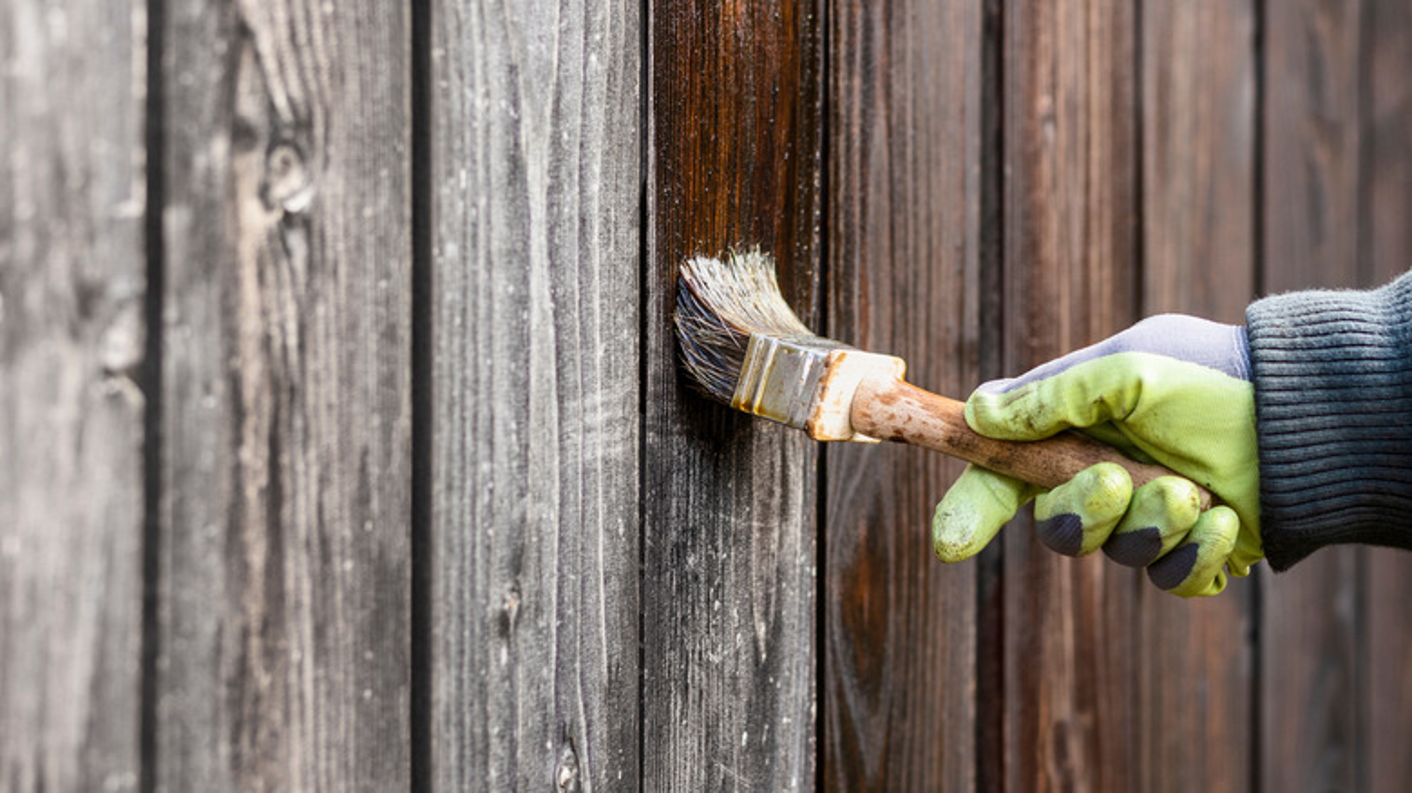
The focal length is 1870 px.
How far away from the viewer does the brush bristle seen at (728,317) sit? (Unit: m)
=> 0.670 m
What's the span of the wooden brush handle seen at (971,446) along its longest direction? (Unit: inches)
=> 5.2 in
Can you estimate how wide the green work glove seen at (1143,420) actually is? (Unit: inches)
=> 4.6 in
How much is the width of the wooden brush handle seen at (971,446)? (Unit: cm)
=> 2.3 cm
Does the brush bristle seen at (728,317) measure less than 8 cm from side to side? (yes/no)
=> yes
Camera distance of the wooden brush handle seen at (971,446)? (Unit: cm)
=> 67.8 cm
